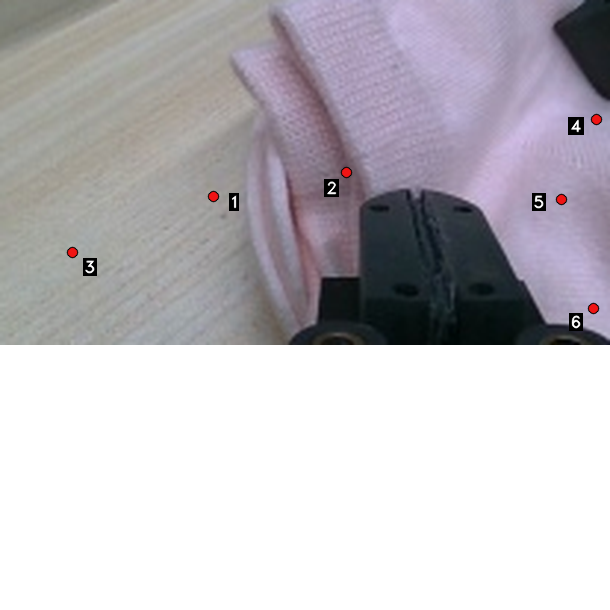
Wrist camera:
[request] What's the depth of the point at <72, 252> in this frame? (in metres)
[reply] 0.125 metres
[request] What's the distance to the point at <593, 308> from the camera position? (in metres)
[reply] 0.095 metres
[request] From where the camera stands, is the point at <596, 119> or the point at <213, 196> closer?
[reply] the point at <596, 119>
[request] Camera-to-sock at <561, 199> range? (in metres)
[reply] 0.101 metres
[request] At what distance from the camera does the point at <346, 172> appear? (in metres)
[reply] 0.106 metres
